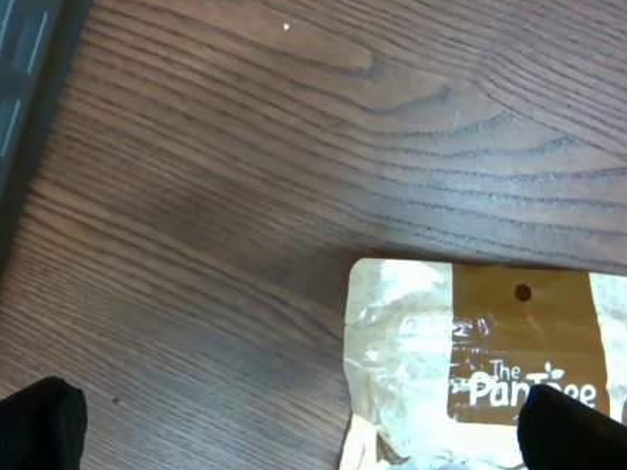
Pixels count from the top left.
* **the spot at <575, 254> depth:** 9.0 in.
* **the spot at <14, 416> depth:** 3.0 in.
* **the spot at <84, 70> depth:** 9.1 in.
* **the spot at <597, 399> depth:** 7.7 in.
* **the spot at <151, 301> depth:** 9.5 in.
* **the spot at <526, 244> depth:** 9.0 in.
